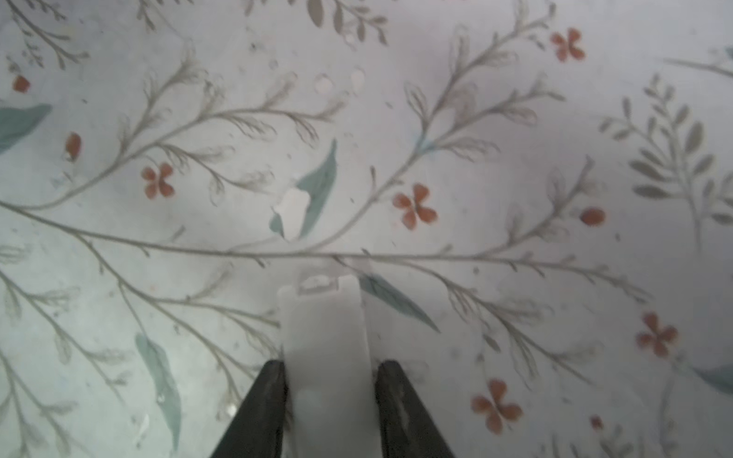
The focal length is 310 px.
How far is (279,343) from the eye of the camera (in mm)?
101

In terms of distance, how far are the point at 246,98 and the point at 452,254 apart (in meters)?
0.085

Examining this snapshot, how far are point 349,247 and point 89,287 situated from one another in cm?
8.7

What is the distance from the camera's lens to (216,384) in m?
0.098

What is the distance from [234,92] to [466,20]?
85 mm

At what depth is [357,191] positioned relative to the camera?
10.4 cm

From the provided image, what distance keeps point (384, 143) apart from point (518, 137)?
0.045 metres

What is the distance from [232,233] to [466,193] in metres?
0.079

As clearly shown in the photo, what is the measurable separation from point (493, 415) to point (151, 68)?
0.514 feet

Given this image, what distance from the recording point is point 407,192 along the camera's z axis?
0.347ft

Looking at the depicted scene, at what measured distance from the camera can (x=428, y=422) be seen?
0.075m

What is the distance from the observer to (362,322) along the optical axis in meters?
0.101

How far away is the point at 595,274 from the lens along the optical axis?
0.363 ft

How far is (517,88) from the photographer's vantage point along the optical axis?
110mm

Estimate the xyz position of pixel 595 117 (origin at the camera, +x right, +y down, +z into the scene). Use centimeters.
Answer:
(7.7, -3.6, 11.2)

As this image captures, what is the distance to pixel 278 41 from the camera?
103 mm

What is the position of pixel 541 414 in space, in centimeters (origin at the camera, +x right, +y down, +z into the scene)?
(5.3, 5.3, 10.8)

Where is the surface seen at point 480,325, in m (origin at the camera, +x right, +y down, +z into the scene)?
(0.035, 0.028, 0.107)
